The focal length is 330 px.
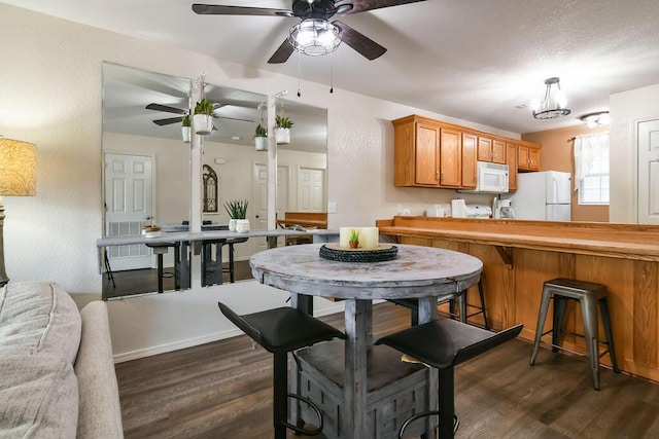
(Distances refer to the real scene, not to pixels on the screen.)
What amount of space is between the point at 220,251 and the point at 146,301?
0.67 m

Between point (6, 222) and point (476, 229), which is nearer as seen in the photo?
point (6, 222)

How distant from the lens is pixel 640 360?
88.9 inches

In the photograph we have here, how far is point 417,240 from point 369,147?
1.21 meters

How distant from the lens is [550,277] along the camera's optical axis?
2.76 m

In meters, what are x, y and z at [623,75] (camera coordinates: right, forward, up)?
(2.88, 3.26, 1.41)

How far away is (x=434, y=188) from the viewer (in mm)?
4570

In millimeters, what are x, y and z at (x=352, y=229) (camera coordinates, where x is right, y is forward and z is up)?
(109, 1567, -49)

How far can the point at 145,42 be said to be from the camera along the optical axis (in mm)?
2576

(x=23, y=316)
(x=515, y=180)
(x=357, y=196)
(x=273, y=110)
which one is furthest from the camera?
(x=515, y=180)

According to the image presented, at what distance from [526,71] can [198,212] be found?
331 centimetres

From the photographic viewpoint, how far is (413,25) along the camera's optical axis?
2359 millimetres

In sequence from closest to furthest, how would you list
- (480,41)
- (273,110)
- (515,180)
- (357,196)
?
1. (480,41)
2. (273,110)
3. (357,196)
4. (515,180)

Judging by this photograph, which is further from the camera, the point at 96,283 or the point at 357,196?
the point at 357,196

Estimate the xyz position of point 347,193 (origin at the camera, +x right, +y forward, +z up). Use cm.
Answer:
(20, 373, 29)

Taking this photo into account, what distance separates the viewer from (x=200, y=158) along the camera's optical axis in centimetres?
286

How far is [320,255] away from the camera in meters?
1.57

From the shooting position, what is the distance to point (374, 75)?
3260 millimetres

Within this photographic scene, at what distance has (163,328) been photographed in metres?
2.63

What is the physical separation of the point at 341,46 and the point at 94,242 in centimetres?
238

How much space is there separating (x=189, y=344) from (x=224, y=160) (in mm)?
1592

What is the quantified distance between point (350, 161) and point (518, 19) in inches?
76.5

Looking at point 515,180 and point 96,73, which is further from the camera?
point 515,180
